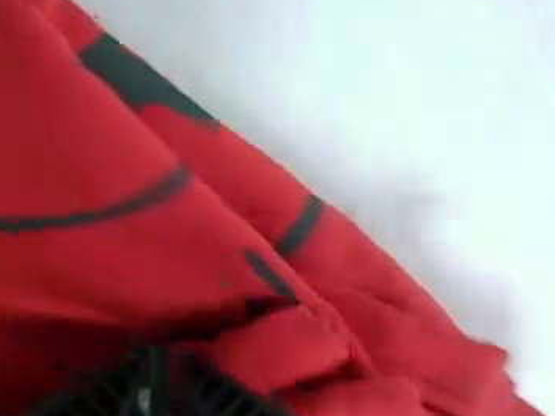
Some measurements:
Input: How far does the camera sit from the spot at (246, 123)?
A) 6.9 cm
B) 14.3 cm
Output: B)
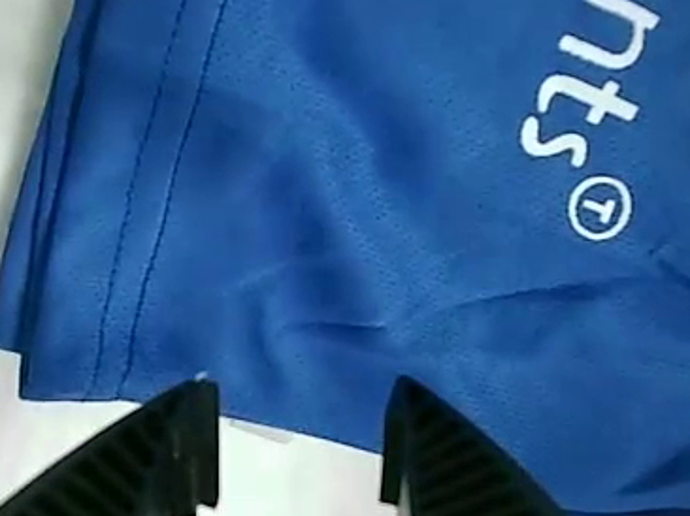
Input: How far does the camera sit from the spot at (417, 307)?
A) 11.2 cm
B) 4.9 cm
C) 7.4 cm
D) 16.8 cm
Output: D)
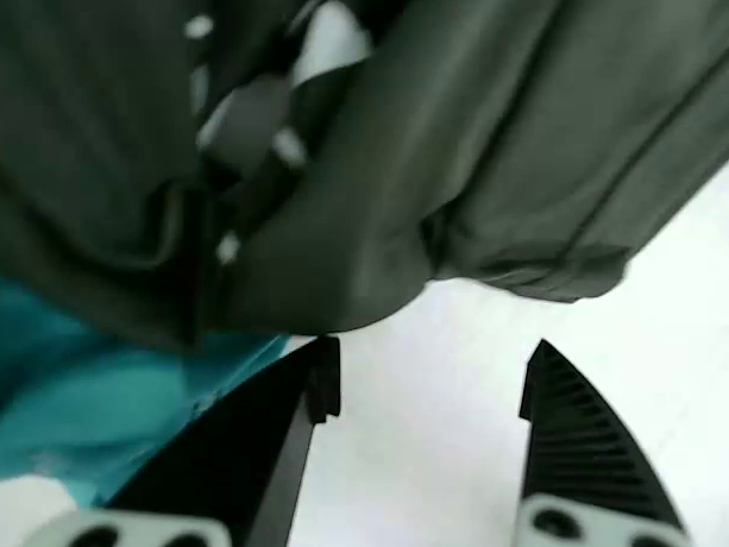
Input: How far does the camera sit from the spot at (356, 448)?
A) 18.2 cm
B) 50.7 cm
C) 30.3 cm
Output: A)
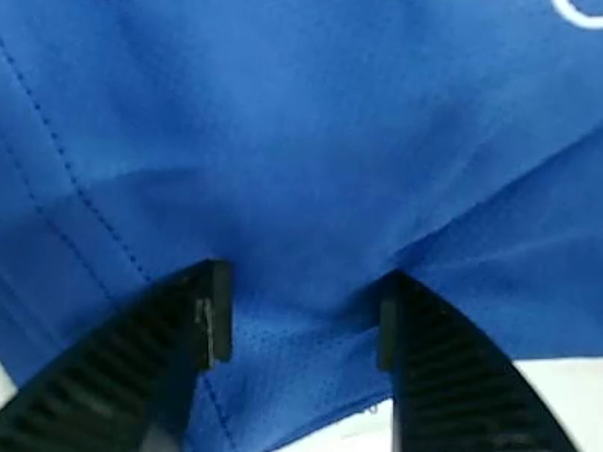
Input: How far does the camera sit from the spot at (198, 278)?
A) 2.8 cm
B) 4.6 cm
C) 11.9 cm
D) 7.4 cm
Output: C)
